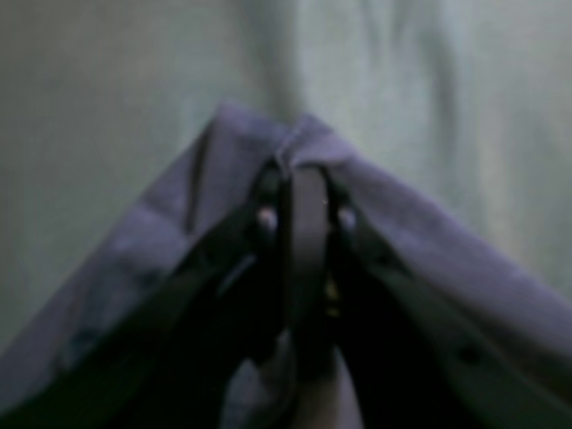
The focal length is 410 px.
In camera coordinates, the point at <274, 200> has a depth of 106 mm.
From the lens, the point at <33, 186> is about 130 mm away.
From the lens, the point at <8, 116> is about 131 mm away.
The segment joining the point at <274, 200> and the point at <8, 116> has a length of 92 mm.
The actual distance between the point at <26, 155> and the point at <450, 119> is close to 142 mm.
